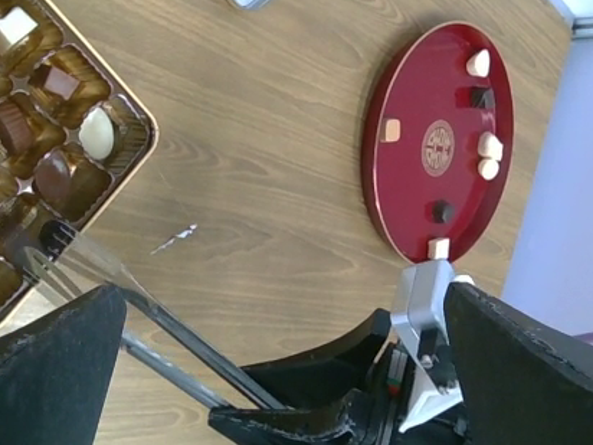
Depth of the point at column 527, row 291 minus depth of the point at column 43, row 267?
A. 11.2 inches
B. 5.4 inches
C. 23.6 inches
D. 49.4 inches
C.
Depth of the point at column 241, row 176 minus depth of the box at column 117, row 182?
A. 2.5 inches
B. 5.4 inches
B.
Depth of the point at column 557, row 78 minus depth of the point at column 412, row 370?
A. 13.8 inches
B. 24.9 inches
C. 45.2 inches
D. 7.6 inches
B.
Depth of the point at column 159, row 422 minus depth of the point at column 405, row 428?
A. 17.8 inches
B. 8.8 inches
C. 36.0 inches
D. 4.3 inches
B.
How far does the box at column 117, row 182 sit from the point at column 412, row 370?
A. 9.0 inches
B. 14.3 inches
A.
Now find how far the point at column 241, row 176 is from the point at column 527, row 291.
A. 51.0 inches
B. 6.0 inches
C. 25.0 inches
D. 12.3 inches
C.
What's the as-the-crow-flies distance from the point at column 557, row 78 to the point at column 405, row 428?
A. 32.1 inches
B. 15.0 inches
A.
